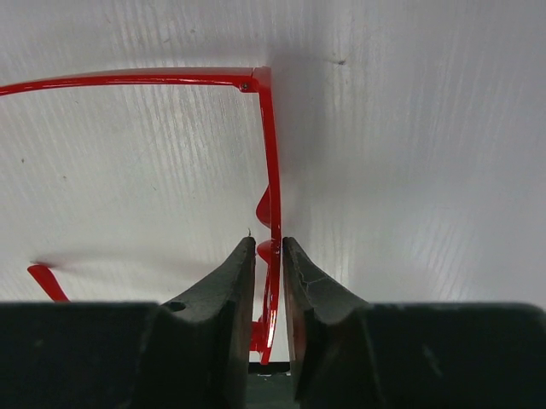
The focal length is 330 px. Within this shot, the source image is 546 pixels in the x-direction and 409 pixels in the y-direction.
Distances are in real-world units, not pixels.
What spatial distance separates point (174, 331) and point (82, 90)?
14.3cm

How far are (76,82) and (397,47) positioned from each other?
13.1 centimetres

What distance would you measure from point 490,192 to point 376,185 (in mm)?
56

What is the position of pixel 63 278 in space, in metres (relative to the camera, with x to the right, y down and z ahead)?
(-0.131, 0.046, 0.207)

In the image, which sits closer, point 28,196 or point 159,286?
point 28,196

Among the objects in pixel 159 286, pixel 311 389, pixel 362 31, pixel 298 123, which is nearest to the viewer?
pixel 311 389

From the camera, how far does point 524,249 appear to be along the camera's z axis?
180 mm

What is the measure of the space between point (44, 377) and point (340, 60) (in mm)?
135

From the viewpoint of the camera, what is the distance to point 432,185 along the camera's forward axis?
0.161 m

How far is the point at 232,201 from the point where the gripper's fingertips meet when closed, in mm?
34

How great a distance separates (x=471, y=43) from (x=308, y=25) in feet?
0.208

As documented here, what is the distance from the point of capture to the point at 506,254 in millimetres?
183

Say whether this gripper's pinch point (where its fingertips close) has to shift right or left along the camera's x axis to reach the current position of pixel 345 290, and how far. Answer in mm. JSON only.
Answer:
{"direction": "right", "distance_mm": 21}

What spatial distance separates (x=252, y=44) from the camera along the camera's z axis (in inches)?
5.15

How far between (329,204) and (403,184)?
0.037 m

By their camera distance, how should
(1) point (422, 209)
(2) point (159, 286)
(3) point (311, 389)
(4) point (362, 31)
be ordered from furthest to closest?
(2) point (159, 286) > (1) point (422, 209) > (4) point (362, 31) > (3) point (311, 389)

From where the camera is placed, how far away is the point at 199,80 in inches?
5.05

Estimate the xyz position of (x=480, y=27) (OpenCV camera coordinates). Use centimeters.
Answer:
(7.8, -6.7, 12.4)

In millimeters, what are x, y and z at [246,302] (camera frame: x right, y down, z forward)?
(-8, 28, 98)

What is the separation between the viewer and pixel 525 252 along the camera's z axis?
18.2 centimetres

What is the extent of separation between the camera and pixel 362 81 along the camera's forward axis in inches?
5.38

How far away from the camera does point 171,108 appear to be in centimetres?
14.6

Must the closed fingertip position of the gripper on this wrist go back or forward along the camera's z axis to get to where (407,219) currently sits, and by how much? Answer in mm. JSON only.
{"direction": "forward", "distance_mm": 23}

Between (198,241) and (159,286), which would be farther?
(159,286)

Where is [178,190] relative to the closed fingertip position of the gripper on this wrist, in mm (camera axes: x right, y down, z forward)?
(-46, -25, 19)

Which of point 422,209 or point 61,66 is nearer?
point 61,66

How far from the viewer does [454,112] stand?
0.465 feet
